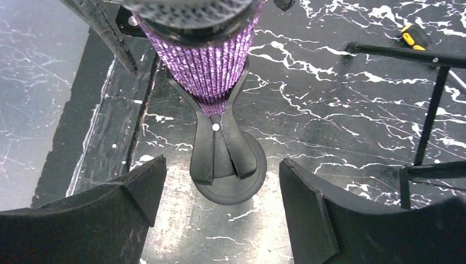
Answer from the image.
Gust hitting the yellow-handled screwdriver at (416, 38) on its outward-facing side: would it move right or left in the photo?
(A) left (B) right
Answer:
(A) left
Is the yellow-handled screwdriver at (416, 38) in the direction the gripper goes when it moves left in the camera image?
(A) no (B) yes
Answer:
(A) no
